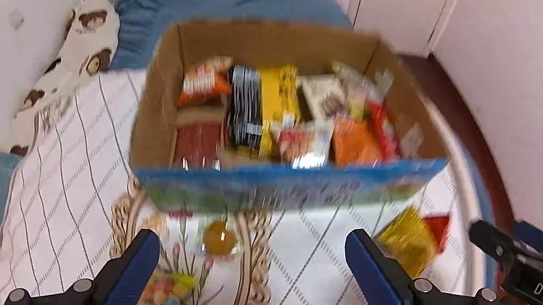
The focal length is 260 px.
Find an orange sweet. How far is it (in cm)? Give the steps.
Position in the image: (221, 237)
Edge pixels: (219, 220), (219, 256)
Apparent size = 256 - 220 = 36 px
Physical size ≈ 4.1 cm
Distance from the camera = focal length × physical size / apparent size = 260 × 4.1 / 36 = 29.6 cm
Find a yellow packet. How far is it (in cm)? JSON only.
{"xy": [408, 244], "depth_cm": 24.9}
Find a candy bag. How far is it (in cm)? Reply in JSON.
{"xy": [160, 303], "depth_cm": 24.5}
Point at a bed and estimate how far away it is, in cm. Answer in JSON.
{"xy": [49, 142], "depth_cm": 36.7}
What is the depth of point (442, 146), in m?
0.239
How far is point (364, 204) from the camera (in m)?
0.300
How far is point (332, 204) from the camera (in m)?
0.288
